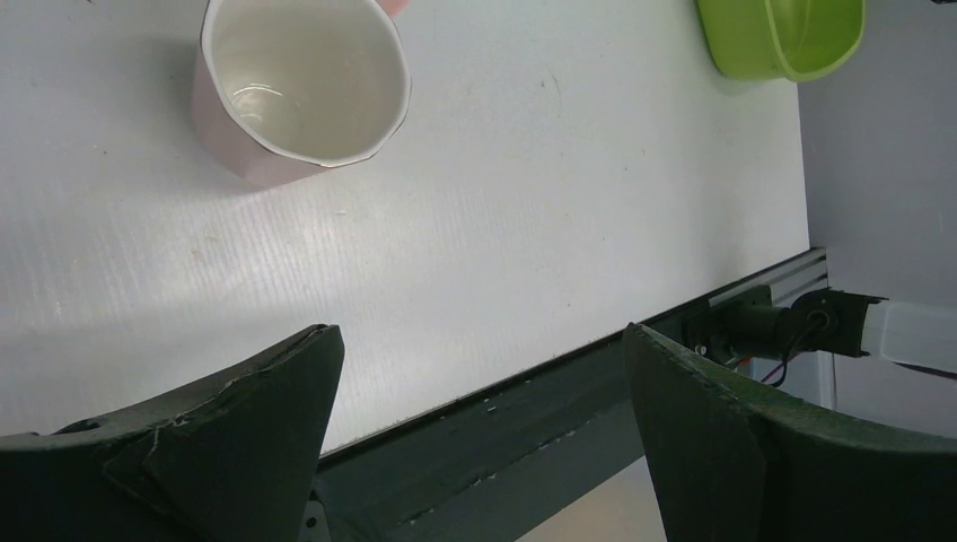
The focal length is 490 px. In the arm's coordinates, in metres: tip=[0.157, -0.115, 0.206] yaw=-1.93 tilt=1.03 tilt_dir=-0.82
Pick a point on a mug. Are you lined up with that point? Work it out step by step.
Mug: pixel (304, 81)
Where the gripper would land if lowered straight down: (299, 305)
Offset right in the image ≈ -0.008 m
Offset up in the image ≈ 0.126 m
Image right, in the arm's axes = (cos(yaw), sin(yaw)) = (cos(-1.93), sin(-1.93)) = (-0.352, -0.936)
Image up, in the arm's axes = (-sin(yaw), cos(yaw)) = (0.936, -0.352)
Move = offset right * image right + offset up * image up = -0.008 * (-0.352, -0.936) + 0.126 * (0.936, -0.352) = (0.121, -0.037) m
Goal = tip + move = (0.157, -0.115) + (0.121, -0.037) = (0.278, -0.152) m
Distance to move = sqrt(0.121^2 + (-0.037)^2) = 0.127 m
Lined up (within 0.02 m)? 0.127 >= 0.02, so no
